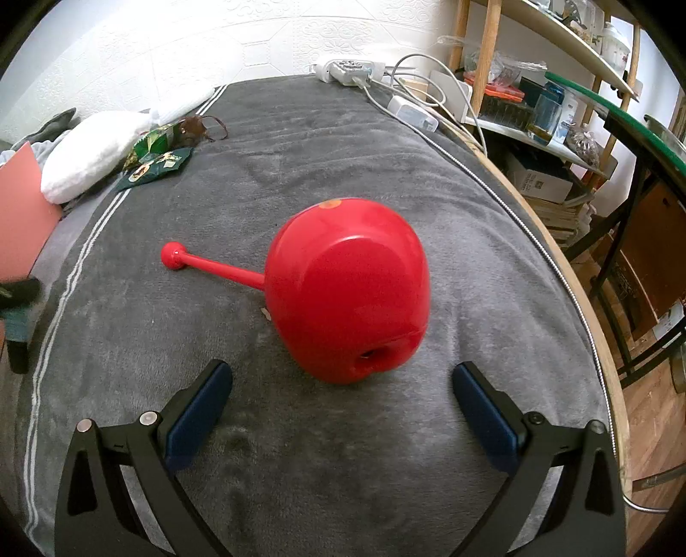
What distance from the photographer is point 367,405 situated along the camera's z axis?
0.285 ft

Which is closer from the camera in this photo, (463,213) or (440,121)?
(463,213)

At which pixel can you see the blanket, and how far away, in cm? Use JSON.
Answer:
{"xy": [266, 141], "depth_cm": 20.3}

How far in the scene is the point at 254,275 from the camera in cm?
9.9

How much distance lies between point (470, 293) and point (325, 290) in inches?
3.12

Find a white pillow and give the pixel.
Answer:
(92, 152)

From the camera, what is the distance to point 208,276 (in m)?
0.119

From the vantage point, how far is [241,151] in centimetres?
19.4

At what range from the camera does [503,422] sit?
62mm

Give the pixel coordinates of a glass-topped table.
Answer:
(650, 139)

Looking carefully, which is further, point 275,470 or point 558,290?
point 558,290

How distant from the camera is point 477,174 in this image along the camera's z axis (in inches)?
7.51

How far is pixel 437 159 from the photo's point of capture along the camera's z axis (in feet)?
0.606

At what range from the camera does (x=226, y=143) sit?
0.680 feet

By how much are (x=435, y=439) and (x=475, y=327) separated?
5.1 centimetres

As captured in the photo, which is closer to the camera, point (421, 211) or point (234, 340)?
point (234, 340)

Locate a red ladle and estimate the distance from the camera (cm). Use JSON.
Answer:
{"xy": [347, 287], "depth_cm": 6.9}

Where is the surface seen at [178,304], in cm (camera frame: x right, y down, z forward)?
(-7.6, 1.0, 11.0)

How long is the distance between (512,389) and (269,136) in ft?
0.831

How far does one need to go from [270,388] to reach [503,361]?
0.315 ft

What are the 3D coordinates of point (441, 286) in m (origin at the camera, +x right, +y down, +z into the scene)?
(0.047, 0.001, 0.116)
